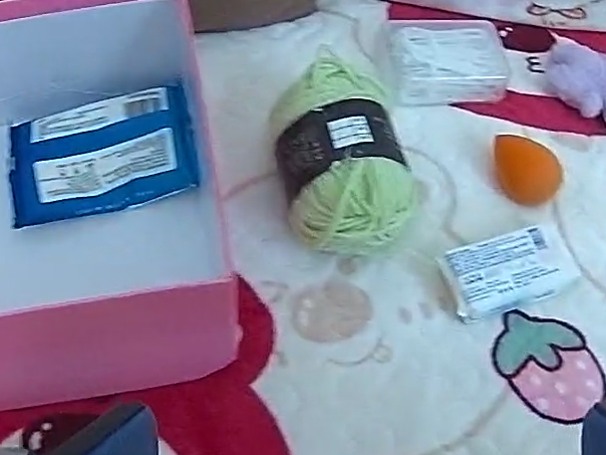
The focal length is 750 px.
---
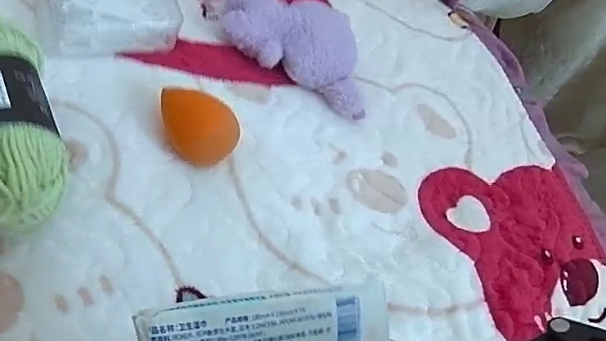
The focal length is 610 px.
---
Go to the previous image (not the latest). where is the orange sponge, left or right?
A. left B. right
B
